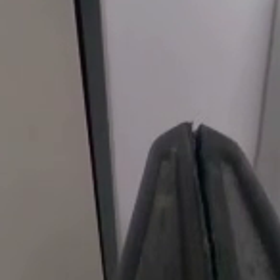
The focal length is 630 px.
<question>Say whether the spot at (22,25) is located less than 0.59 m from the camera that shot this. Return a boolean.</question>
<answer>true</answer>
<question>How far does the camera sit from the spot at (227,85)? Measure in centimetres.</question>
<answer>~65.2 cm</answer>
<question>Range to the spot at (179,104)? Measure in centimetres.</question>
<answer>~66.5 cm</answer>
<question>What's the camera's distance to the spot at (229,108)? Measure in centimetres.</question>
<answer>~67.2 cm</answer>
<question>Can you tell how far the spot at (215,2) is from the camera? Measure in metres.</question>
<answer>~0.592 m</answer>
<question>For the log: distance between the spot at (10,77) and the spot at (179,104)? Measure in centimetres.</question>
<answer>~36.8 cm</answer>
